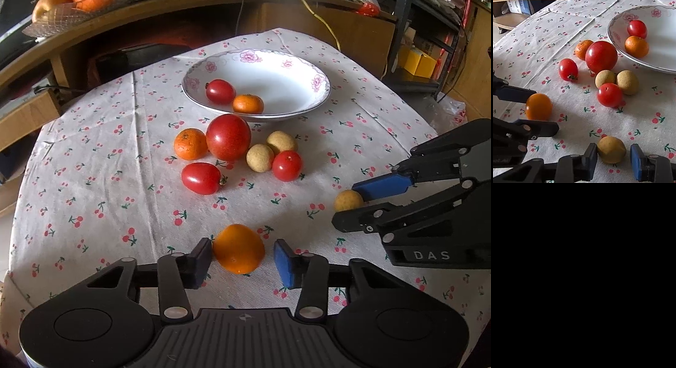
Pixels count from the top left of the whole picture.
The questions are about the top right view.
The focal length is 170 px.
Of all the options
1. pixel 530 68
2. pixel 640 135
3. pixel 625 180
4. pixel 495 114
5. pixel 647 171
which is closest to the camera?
pixel 647 171

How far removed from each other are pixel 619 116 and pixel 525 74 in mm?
166

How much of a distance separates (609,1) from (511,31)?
0.826 feet

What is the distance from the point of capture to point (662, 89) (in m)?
0.200

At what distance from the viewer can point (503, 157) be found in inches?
4.35

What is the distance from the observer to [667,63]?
0.705 ft

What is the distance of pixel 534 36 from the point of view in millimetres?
339

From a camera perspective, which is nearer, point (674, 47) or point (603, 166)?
point (603, 166)

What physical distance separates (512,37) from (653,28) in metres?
0.296

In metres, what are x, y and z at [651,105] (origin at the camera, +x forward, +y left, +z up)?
(0.189, -0.077, -0.016)

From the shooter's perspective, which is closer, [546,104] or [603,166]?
[603,166]

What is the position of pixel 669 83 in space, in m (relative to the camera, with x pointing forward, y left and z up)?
(0.204, -0.108, 0.012)

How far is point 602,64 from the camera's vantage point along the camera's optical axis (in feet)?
0.699

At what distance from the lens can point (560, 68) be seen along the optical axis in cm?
23.1

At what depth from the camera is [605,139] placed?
0.138 metres

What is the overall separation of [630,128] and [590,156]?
0.270 feet

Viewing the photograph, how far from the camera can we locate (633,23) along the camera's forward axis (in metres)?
0.247
